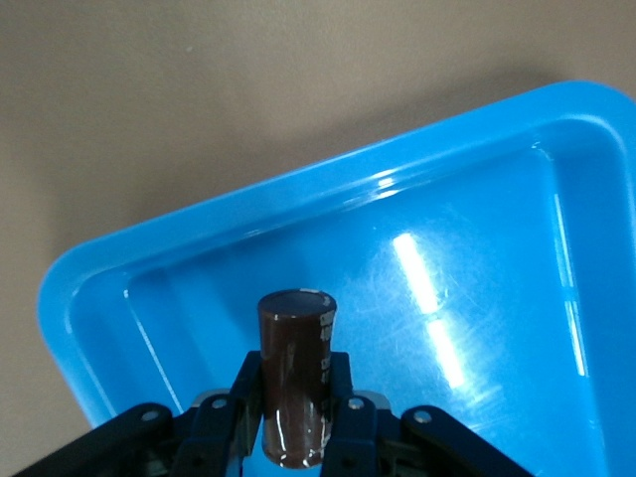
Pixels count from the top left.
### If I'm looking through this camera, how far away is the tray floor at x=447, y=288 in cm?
~18.9 cm

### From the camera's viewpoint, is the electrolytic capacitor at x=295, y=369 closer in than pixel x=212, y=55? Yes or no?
yes

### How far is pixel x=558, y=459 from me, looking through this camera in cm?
~21.6 cm

